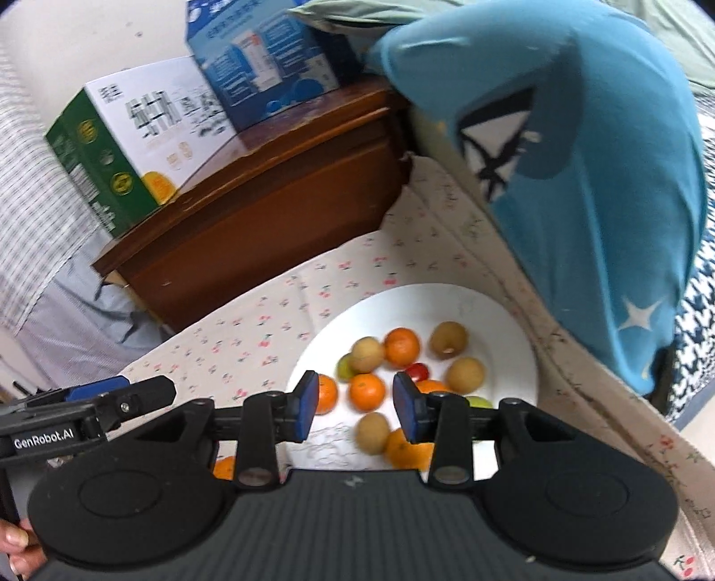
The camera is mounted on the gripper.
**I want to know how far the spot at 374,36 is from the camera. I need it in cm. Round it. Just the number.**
34

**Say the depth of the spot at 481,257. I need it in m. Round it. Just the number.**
0.26

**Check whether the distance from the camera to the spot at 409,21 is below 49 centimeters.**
Yes

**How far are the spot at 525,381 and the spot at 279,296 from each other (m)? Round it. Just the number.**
0.29

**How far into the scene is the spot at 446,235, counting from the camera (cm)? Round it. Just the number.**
30

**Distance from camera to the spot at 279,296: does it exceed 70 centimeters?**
No

